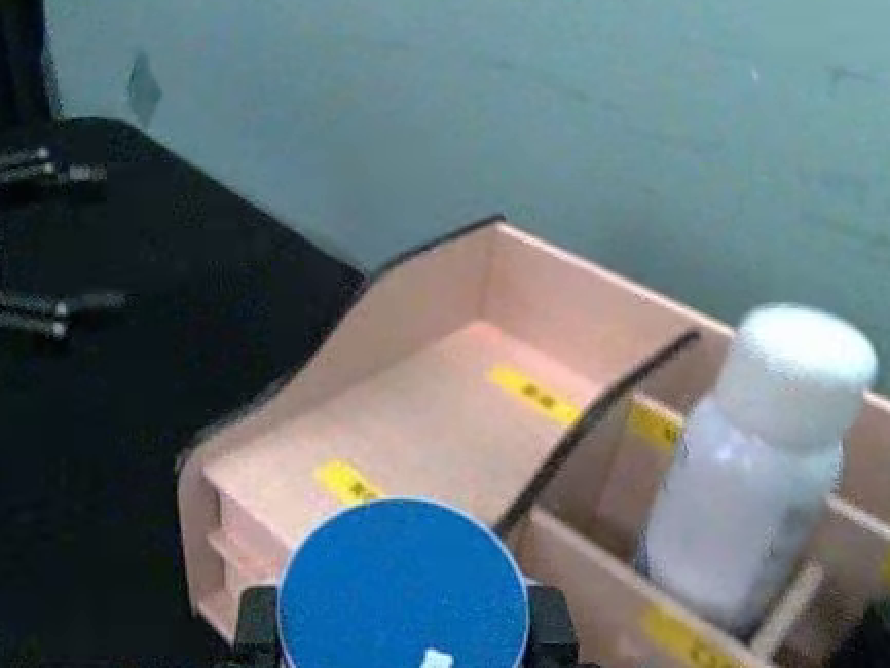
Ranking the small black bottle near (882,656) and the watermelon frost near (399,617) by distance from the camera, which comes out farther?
Of the small black bottle near (882,656) and the watermelon frost near (399,617), the more remote from the camera is the small black bottle.

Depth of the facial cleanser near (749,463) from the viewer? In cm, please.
In this image, the depth of the facial cleanser near (749,463) is roughly 22.4 cm.

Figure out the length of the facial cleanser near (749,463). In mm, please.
Tip to tip, the facial cleanser near (749,463) measures about 99 mm.

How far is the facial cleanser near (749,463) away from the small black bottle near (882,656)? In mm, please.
Measured in 3D, the distance from the facial cleanser near (749,463) to the small black bottle near (882,656) is 68 mm.

